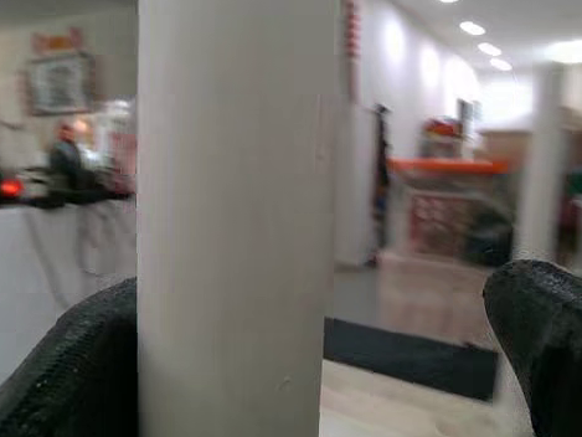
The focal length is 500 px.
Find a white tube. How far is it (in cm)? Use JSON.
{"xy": [237, 10], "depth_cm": 6.5}
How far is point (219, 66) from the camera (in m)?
0.066
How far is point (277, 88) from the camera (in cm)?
6.7
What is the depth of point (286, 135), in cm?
6.8
